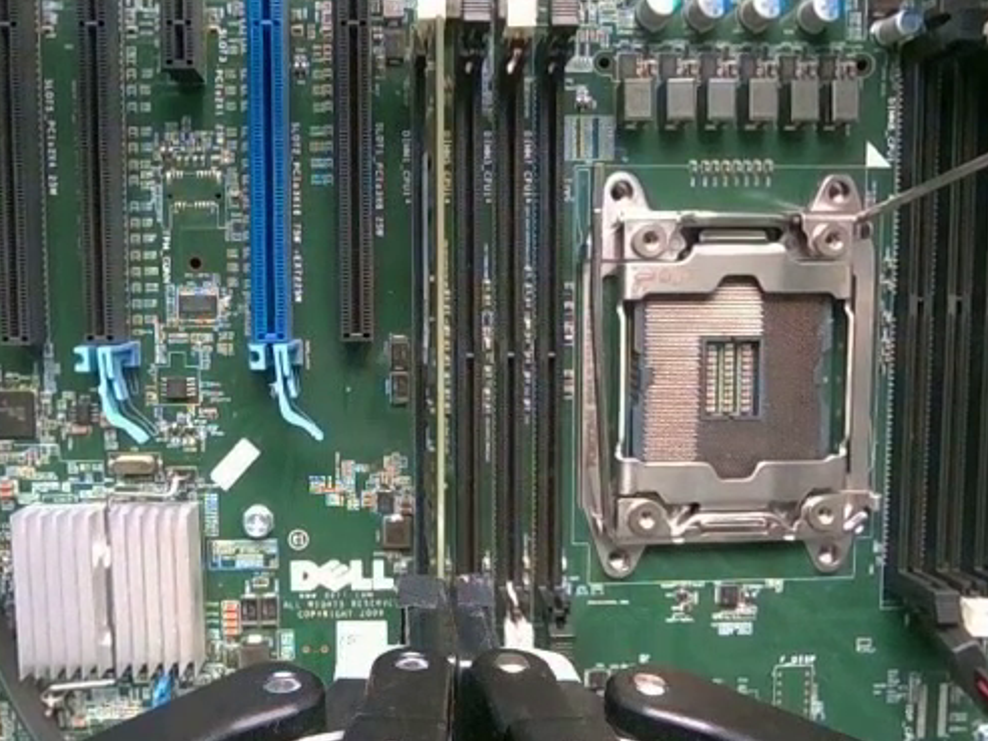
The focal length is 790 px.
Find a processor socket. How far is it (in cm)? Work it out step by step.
Location: (727, 322)
Edge pixels: (725, 212), (728, 542)
Size in the image = √((728 − 725)² + (542 − 212)²) = 330 px
True size ≈ 8.4 cm
Depth = focal length × true size / size in the image = 790 × 8.4 / 330 = 20.1 cm
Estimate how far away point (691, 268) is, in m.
0.197
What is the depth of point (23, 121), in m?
0.192
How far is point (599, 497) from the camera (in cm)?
20.3
